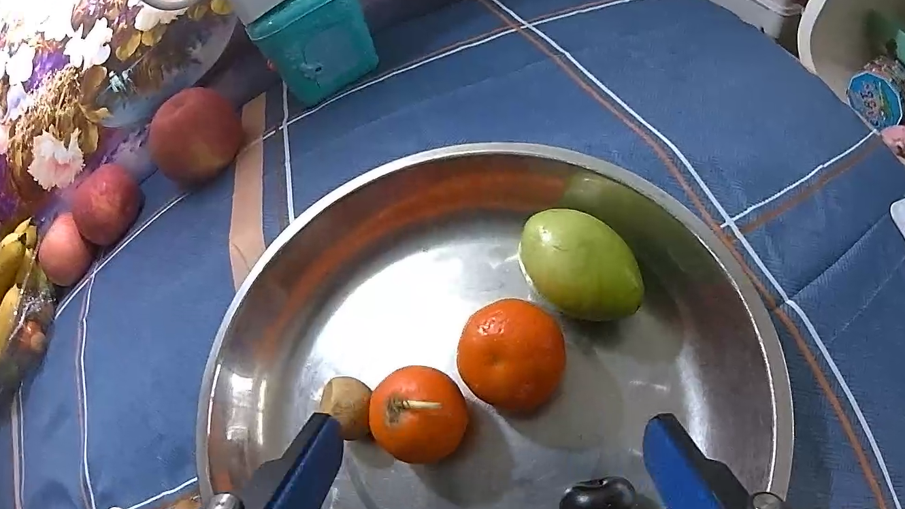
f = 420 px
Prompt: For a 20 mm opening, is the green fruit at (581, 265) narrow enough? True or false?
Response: false

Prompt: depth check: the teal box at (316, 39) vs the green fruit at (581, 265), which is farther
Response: the teal box

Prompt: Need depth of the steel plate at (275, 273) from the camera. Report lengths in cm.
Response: 17.4 cm

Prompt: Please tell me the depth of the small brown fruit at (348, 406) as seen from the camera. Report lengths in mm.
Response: 151 mm

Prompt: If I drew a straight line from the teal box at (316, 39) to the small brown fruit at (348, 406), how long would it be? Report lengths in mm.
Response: 244 mm

